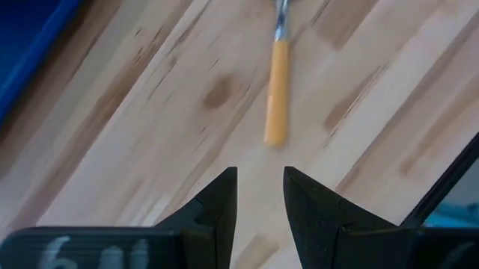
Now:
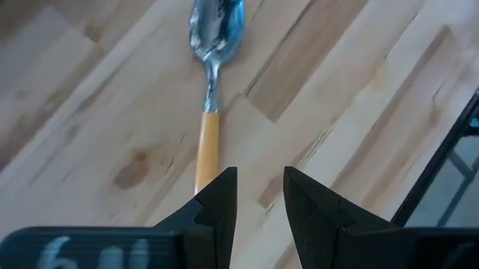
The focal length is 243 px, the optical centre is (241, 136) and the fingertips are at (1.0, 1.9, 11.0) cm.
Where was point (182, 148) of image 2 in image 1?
[257, 74]
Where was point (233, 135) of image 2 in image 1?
[300, 64]
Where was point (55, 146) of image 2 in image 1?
[161, 73]
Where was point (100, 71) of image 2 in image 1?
[191, 11]
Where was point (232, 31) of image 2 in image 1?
out of view
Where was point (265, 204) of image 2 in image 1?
[329, 127]
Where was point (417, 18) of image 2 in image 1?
out of view
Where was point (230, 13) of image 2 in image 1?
out of view
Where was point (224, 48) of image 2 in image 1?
out of view
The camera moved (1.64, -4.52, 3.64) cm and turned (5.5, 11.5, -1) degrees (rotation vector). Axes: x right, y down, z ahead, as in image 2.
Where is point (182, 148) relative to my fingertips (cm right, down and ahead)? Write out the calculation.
Same point in image 1: (257, 74)
Lens distortion: small
Without the rotation = (257, 74) rotated by (-5.5, -11.5, 1) degrees = (209, 98)
Parallax in y = 98 − 148 = -50 px
Pixels from centre = 98 − 136 = -38 px
Depth = (focal length × move down − pixels from centre × move ahead) / parallax = (243 × (-4.52) − (-38) × 3.64) / (-50) = (-1098.36 − (-138.32)) / (-50) = -960.04 / (-50) = 19.2 cm
Right of the camera = (x − centre x) × depth / focal length = (182 − 241) × 19.2 / 243 = -4.7 cm
Down from the camera = (y − centre y) × depth / focal length = (148 − 136) × 19.2 / 243 = 0.9 cm
Offset = (right, down, depth) − fingertips = (-4.7, 0.9, 19.2) − (1.0, 1.9, 11.0) = (-5.7, -1.0, 8.2) cm
Would the fingertips close on that exact spot? no
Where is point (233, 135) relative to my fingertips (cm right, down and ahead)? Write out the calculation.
Same point in image 1: (300, 64)
Lens distortion: small
Without the rotation = (300, 64) rotated by (-5.5, -11.5, 1) degrees = (250, 91)
Parallax in y = 91 − 135 = -44 px
Pixels from centre = 91 − 136 = -45 px
Depth = (focal length × move down − pixels from centre × move ahead) / parallax = (243 × (-4.52) − (-45) × 3.64) / (-44) = (-1098.36 − (-163.8)) / (-44) = -934.56 / (-44) = 21.2 cm
Right of the camera = (x − centre x) × depth / focal length = (233 − 241) × 21.2 / 243 = -0.7 cm
Down from the camera = (y − centre y) × depth / focal length = (135 − 136) × 21.2 / 243 = -0.1 cm
Offset = (right, down, depth) − fingertips = (-0.7, -0.1, 21.2) − (1.0, 1.9, 11.0) = (-1.7, -2.0, 10.2) cm
Would the fingertips close on that exact spot? no
